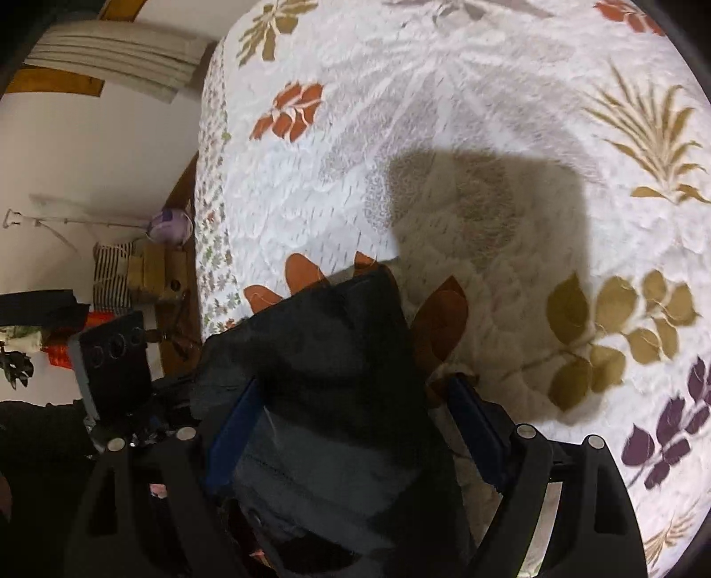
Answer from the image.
**How far away does the spot at pixel <530, 413> sit from the point where this was shot? Give it in centimetres. Use a full sentence.**
The range from the camera to the spot at pixel <530, 413> is 10.1 centimeters.

**What's the camera's distance to the spot at pixel <585, 305>? Give it in centimetres. Use a full sentence.**
The depth of the spot at pixel <585, 305> is 8.7 centimeters.

**Less than 9 centimeters between the lens and the spot at pixel <280, 254>?**
No

**Can you tell if the spot at pixel <170, 396> is more than 52 centimeters away from the camera?**
No

**The spot at pixel <450, 229> — depth? Give it in centimetres. Use a full sentence.**
From where the picture was taken, the spot at pixel <450, 229> is about 12.2 centimeters away.

**camera to the spot at pixel <567, 437> distance pls
Give it in centimetres. Use a full sentence.**
The depth of the spot at pixel <567, 437> is 9.0 centimeters.

**Range to the spot at pixel <316, 433>? Give it in centimetres. Use a full sentence.**
From where the picture was taken, the spot at pixel <316, 433> is about 13.3 centimeters away.

**In the actual world, the spot at pixel <585, 305> is how far from the spot at pixel <316, 433>? Give it in centimetres. Use a full sentence.**
The distance from the spot at pixel <585, 305> to the spot at pixel <316, 433> is 14.7 centimeters.

